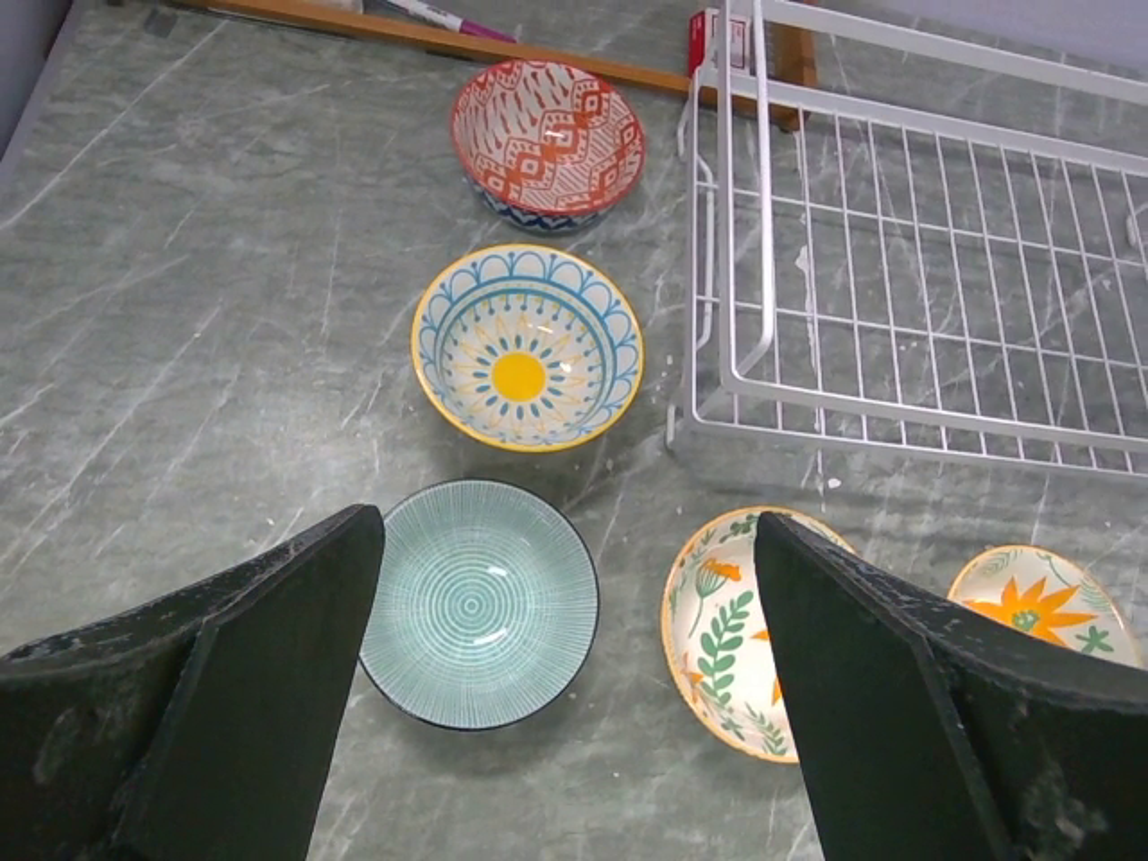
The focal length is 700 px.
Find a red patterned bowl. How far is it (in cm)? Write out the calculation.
Location: (547, 139)
Edges: (480, 74), (610, 205)
Span in the image = sqrt((610 - 480)**2 + (205 - 74)**2) = 185 px
Physical span ~ 11.2 cm
Depth = focal length * physical span / span in the image = 700 * 11.2 / 185 = 42.4 cm
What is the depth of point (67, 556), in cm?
34.5
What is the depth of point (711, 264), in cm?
47.5
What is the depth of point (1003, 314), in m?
0.516
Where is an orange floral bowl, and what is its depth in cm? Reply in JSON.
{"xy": [1026, 587], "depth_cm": 40.5}
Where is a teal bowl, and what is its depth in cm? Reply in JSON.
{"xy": [485, 614], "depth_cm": 35.8}
